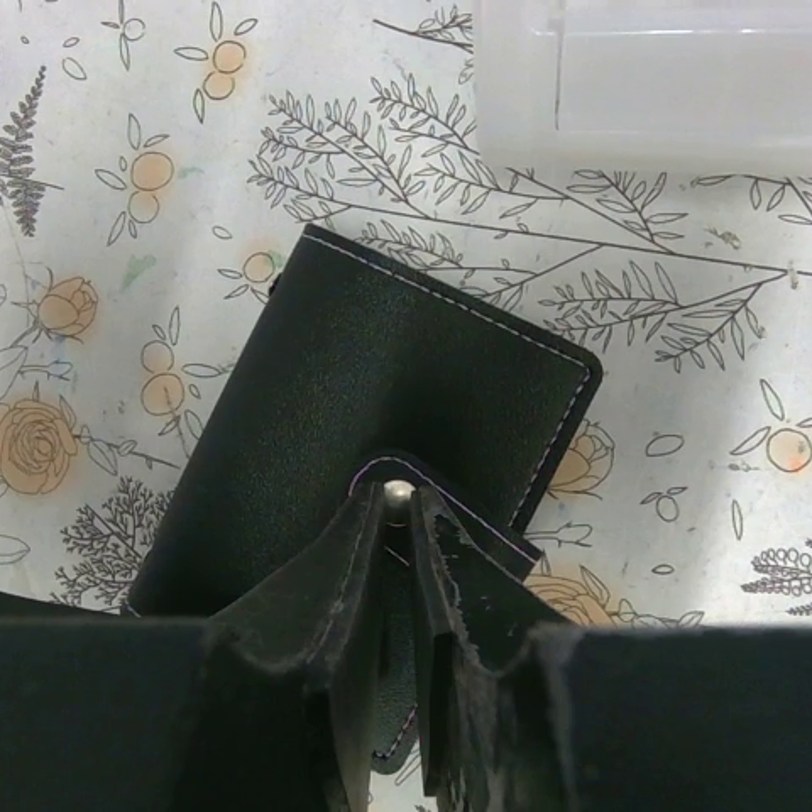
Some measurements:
Tell me the gap between the fingertips and the black card holder at pixel (x=384, y=362). I need it in mm.

31 mm

